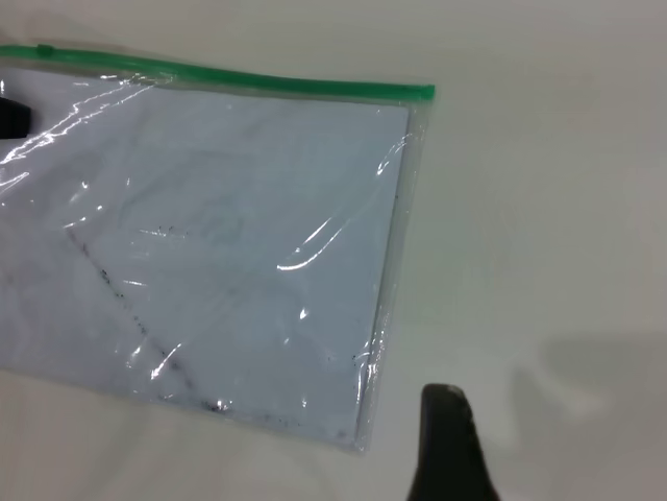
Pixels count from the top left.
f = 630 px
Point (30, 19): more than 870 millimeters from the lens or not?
No
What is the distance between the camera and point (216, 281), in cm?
About 43.0 centimeters
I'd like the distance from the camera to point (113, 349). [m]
About 0.441 meters
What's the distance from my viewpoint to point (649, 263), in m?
About 0.365 meters
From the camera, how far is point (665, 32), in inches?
About 15.1 inches
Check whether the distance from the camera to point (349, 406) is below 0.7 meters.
Yes
